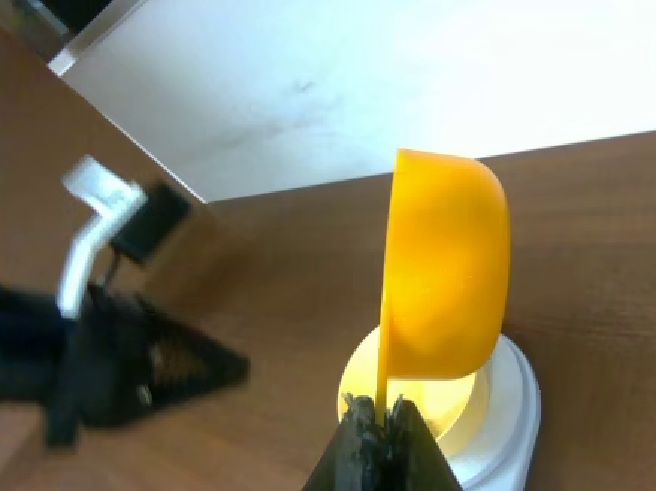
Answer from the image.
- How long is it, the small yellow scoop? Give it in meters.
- around 0.050 meters
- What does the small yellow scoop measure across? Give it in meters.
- around 0.027 meters
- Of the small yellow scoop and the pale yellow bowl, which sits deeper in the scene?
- the pale yellow bowl
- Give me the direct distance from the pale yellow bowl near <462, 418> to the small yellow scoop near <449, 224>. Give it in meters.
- around 0.248 meters
